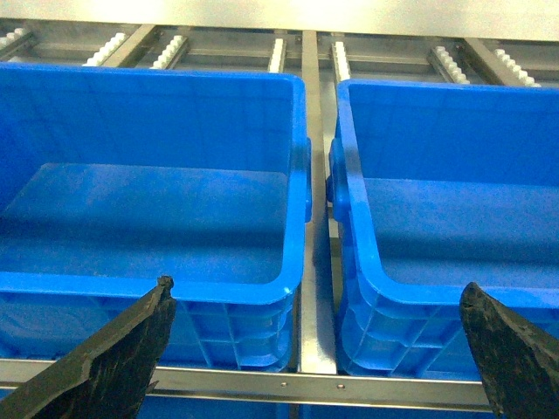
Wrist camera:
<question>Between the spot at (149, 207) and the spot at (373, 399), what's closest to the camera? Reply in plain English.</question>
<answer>I'd say the spot at (373, 399).</answer>
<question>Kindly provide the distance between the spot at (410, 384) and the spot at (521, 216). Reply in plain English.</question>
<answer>I get 12.9in.</answer>
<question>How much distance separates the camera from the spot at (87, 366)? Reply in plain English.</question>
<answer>Looks like 2.6in.</answer>
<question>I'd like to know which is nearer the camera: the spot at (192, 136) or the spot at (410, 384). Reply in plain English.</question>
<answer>The closer one is the spot at (410, 384).</answer>
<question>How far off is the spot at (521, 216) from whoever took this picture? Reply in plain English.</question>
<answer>Roughly 20.2in from the viewpoint.</answer>
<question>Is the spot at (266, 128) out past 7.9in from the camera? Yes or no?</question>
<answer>Yes.</answer>
